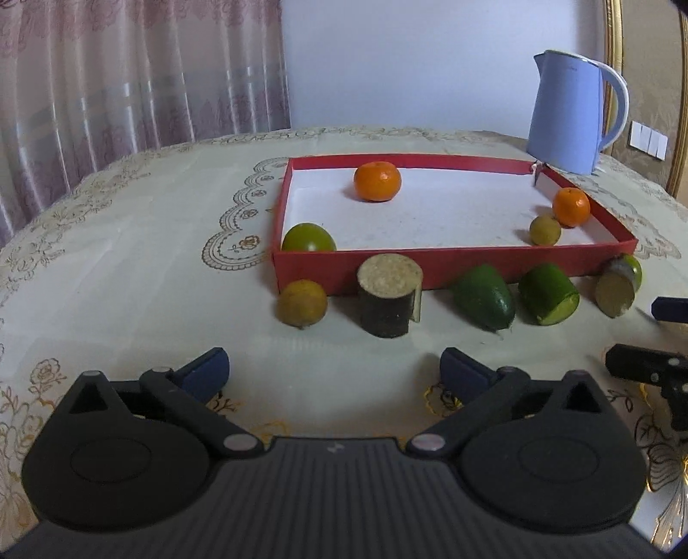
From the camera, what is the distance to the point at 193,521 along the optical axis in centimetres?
3.6

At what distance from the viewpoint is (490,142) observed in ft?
1.855

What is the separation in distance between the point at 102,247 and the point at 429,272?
307 millimetres

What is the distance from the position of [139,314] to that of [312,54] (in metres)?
1.277

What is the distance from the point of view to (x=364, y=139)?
53.7cm

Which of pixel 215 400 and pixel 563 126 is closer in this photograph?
pixel 215 400

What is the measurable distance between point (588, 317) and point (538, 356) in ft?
0.225

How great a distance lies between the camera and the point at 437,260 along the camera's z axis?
0.184 metres

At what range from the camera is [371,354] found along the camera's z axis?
164mm

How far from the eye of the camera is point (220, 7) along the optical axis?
80.1cm

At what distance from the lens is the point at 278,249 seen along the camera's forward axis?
0.187m

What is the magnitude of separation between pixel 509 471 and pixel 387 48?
1.287 metres

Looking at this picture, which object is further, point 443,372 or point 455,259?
point 455,259

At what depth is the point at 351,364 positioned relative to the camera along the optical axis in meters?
0.159

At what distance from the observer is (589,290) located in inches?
7.74

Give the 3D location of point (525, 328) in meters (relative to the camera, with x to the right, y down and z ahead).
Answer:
(0.118, 0.034, 0.172)

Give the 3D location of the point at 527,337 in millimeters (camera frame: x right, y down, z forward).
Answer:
(115, 39, 166)

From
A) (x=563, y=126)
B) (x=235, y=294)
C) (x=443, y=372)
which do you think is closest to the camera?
(x=443, y=372)

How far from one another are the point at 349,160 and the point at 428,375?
9.94 inches

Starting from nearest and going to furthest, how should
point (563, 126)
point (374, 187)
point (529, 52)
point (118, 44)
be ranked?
point (374, 187) < point (563, 126) < point (118, 44) < point (529, 52)

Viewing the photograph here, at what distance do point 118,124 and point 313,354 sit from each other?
871 mm

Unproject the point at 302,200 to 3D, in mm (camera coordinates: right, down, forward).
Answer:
(-33, -73, 316)

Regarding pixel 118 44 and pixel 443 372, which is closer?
pixel 443 372
